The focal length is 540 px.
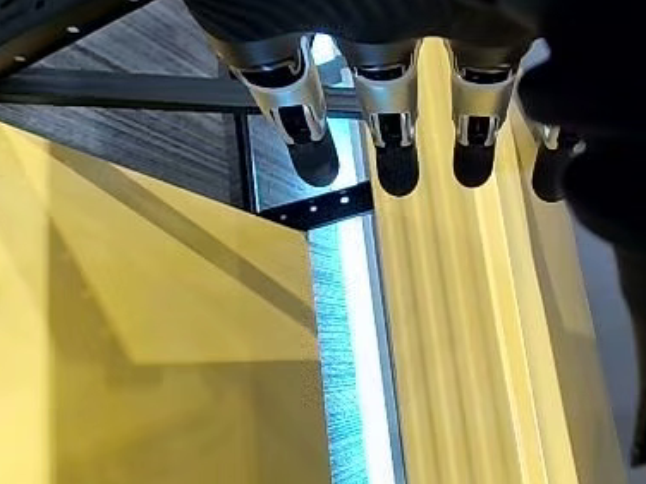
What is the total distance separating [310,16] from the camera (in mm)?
91

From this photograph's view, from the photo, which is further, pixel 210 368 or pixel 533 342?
pixel 210 368

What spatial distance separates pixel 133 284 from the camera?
0.509m

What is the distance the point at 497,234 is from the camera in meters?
0.185

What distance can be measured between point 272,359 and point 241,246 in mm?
138

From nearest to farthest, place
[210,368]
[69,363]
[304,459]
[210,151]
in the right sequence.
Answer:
[69,363]
[210,368]
[304,459]
[210,151]

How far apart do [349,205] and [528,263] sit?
0.569 meters

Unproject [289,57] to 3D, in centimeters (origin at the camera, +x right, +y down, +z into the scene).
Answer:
(-0.6, -3.7, 11.7)

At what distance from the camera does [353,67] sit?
131mm

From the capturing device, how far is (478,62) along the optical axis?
0.416 feet

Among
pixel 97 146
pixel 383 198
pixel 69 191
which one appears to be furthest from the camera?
pixel 97 146

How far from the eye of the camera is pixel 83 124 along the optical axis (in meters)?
0.765

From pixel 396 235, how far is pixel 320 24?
4.45 inches

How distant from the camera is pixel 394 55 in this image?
0.124 meters

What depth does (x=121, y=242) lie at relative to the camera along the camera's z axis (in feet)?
1.681

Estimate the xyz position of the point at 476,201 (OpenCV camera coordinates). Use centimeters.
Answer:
(5.4, -1.5, 18.6)

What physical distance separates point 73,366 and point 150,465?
0.341 ft

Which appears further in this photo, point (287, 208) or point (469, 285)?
point (287, 208)

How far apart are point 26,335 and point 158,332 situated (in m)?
0.117

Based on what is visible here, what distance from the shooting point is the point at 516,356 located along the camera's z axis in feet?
0.552

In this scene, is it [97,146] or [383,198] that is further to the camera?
[97,146]

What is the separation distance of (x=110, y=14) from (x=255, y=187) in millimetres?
635

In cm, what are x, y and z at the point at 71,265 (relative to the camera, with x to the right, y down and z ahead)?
(-19.1, 2.1, 46.3)
